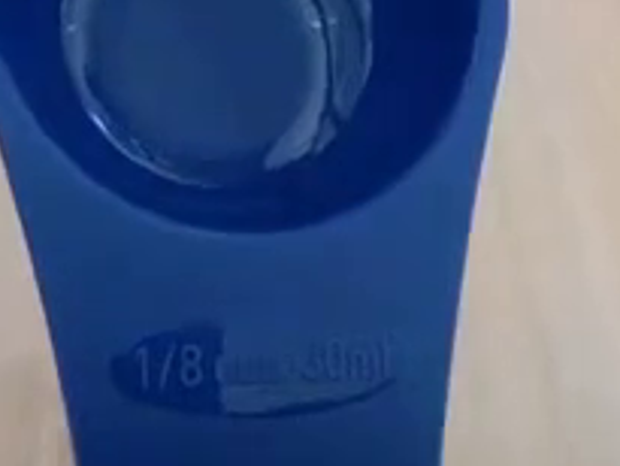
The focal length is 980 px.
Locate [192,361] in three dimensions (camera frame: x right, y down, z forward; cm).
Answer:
(-1.0, 1.1, 8.2)

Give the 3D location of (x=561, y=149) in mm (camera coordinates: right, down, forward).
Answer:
(49, -16, 205)

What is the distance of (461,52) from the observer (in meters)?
0.084

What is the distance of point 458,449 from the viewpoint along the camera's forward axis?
18.4cm

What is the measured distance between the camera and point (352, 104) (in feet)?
0.298

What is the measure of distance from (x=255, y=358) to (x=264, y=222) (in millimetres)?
11

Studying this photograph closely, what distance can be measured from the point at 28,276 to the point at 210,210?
10.5 cm

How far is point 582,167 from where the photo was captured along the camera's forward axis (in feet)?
0.673

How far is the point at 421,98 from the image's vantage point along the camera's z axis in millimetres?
85

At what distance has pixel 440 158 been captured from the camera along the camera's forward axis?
0.082 meters

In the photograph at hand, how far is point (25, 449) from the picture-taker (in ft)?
0.554

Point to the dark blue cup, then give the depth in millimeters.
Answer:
[210,7], 89 millimeters

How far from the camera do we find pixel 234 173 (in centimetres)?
8.9

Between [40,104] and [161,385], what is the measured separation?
0.025 meters

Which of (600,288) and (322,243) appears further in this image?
(600,288)

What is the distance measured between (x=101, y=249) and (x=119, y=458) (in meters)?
0.019

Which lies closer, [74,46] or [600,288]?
[74,46]
